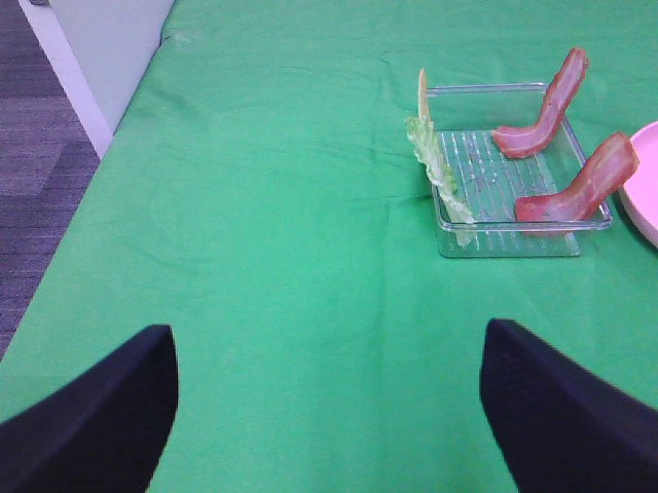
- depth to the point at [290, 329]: 40 centimetres
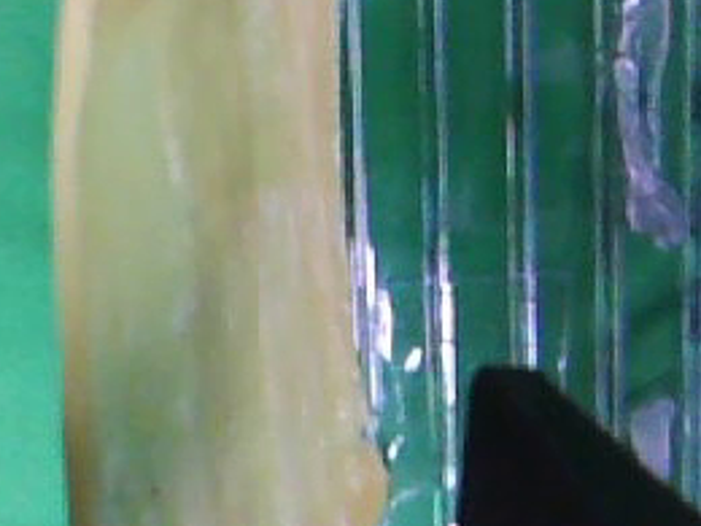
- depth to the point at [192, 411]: 13 centimetres
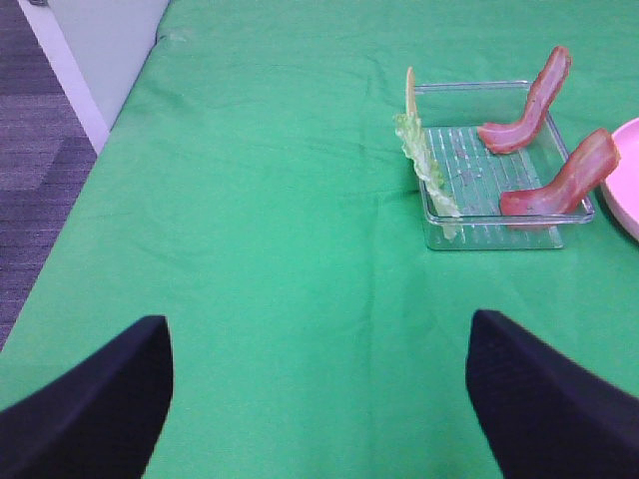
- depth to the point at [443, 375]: 37 centimetres
